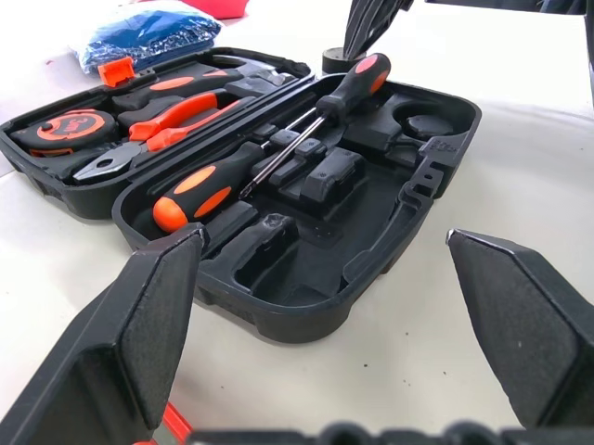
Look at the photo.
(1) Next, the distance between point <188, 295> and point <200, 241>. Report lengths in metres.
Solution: Somewhere around 0.017 m.
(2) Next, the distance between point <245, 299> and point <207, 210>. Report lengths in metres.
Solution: Somewhere around 0.077 m.
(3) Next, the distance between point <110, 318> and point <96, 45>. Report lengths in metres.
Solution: Somewhere around 0.439 m.
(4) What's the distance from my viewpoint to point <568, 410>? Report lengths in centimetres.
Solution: Roughly 6.2 cm from the viewpoint.
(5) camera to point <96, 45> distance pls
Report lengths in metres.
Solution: I'd estimate 0.396 m.
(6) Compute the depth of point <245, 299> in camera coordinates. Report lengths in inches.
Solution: Approximately 5.7 in.
